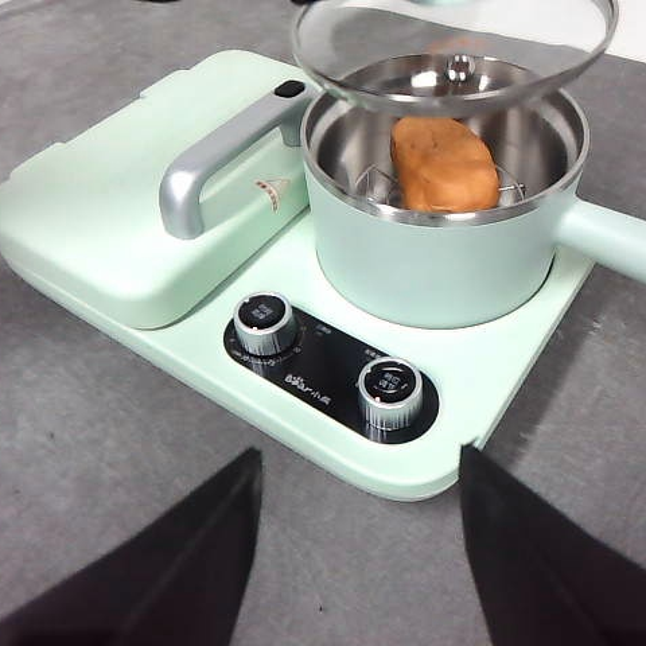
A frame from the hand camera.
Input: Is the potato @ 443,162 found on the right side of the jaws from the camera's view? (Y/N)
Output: Y
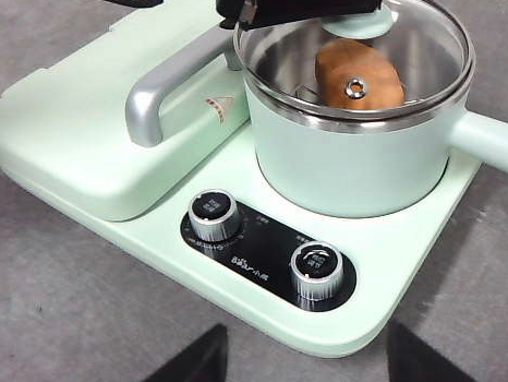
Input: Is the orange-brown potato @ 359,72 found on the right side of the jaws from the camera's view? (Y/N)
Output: Y
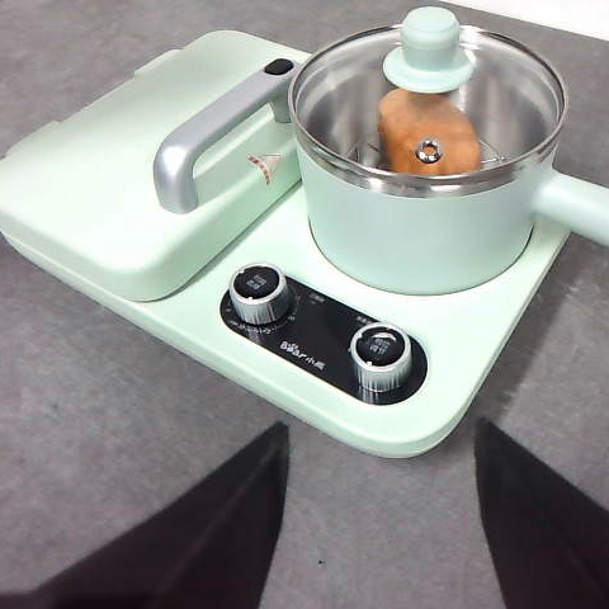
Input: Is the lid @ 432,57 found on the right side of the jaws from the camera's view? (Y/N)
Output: Y
